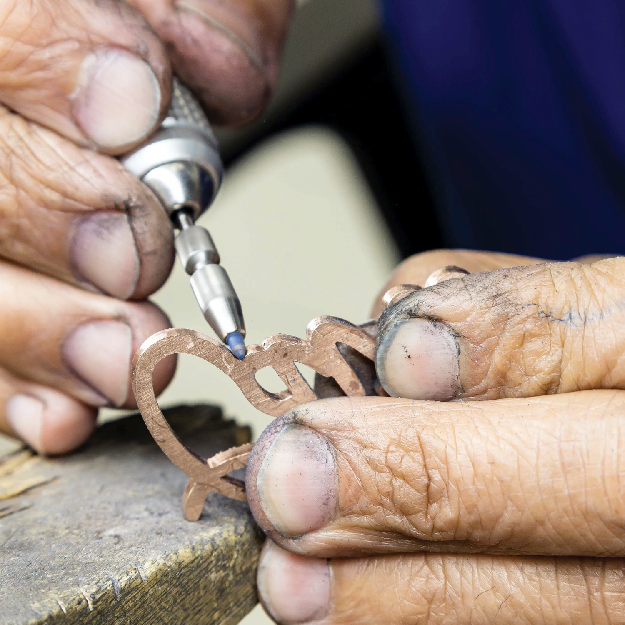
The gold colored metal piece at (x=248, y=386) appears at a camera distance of 12 cm.
